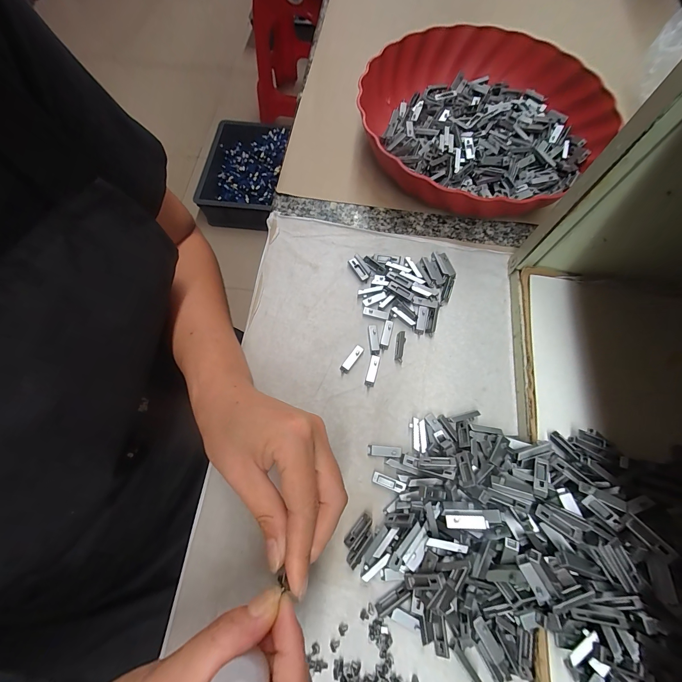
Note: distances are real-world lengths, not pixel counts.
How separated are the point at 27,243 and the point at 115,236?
0.131 feet

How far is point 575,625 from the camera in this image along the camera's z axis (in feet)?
0.57

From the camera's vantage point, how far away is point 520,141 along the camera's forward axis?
31.9 cm

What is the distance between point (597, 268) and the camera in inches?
9.86

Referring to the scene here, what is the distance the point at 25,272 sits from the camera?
14.9 cm

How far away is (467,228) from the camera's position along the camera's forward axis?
0.997 feet

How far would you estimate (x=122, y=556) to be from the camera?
0.25 m

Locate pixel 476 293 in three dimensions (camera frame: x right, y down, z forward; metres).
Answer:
(0.124, -0.044, 0.284)

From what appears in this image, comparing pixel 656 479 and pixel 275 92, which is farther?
pixel 275 92

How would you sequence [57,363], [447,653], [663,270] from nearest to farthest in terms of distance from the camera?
[57,363] → [447,653] → [663,270]

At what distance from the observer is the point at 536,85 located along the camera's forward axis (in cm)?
34.1

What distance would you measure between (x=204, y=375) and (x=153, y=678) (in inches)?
5.47

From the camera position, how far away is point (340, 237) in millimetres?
299

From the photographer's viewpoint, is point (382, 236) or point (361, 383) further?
point (382, 236)

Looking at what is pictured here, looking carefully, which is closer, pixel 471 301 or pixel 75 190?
pixel 75 190

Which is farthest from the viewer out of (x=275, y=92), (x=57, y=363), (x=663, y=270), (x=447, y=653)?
(x=275, y=92)

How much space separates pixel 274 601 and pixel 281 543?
0.90 inches

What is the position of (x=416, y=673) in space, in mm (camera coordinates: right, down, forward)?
(46, 203, 189)

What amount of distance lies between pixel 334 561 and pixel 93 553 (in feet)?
0.60

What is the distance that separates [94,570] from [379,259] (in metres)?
0.34

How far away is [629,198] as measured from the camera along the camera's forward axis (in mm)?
193

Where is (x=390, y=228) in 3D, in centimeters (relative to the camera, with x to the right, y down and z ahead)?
(4.9, -11.0, 30.3)

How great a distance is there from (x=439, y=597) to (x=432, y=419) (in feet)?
0.35
